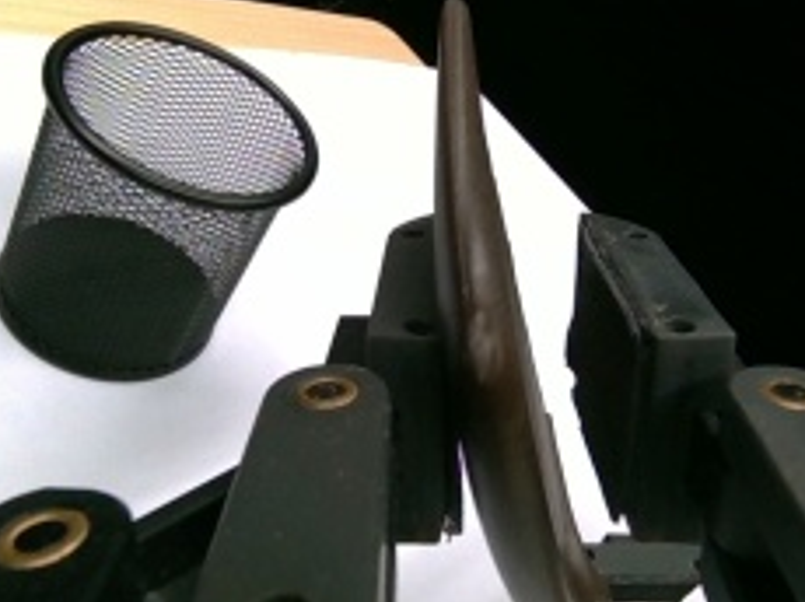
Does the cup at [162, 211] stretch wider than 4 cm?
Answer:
Yes.
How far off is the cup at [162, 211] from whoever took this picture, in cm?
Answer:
Around 23 cm.
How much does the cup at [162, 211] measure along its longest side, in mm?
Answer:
Around 128 mm.
